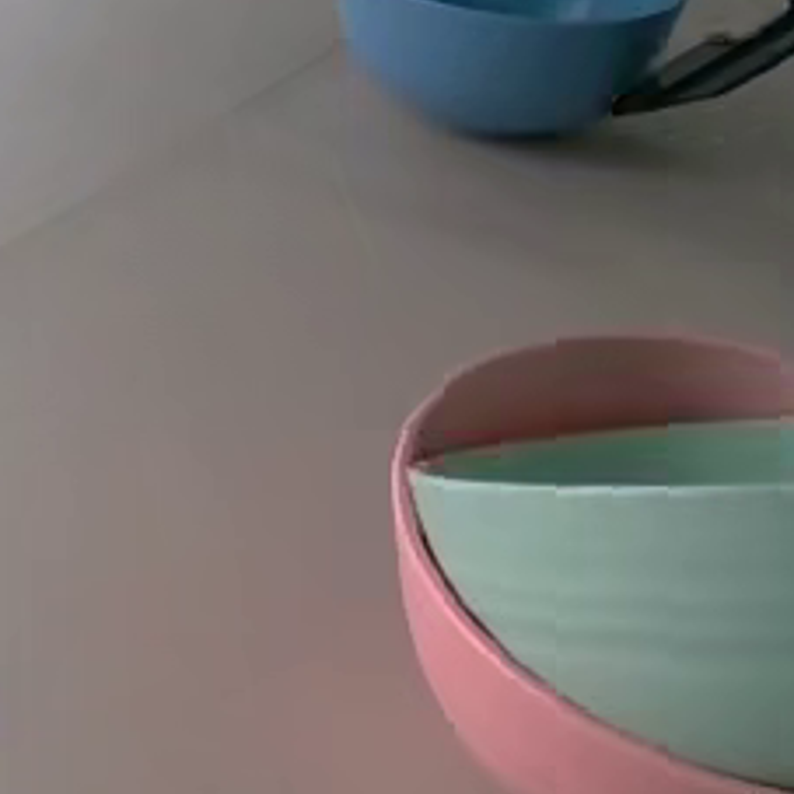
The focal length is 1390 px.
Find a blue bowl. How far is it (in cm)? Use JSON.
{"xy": [508, 43], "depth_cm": 48.5}
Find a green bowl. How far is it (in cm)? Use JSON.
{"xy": [725, 592], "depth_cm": 19.8}
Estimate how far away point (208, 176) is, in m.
0.468
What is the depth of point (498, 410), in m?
0.299
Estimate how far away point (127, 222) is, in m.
0.439
